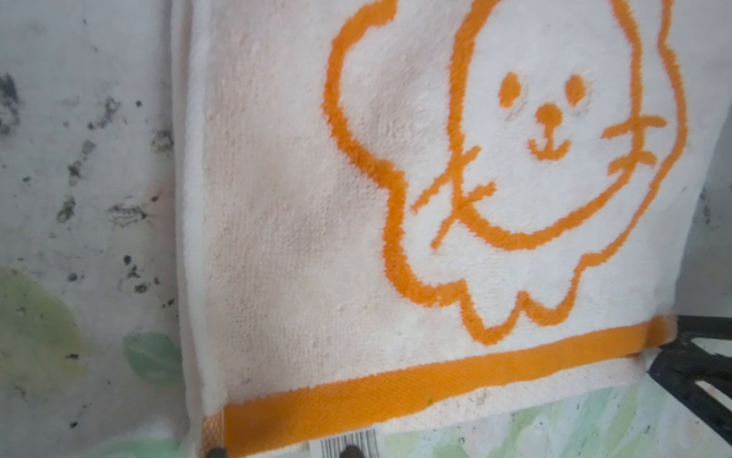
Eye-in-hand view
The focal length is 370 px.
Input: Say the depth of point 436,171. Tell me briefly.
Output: About 12.1 cm.
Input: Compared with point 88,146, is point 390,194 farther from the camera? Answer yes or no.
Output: Yes.
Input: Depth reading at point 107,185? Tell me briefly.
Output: Somewhere near 8.2 cm.
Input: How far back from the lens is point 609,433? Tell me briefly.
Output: 24.3 cm, roughly.
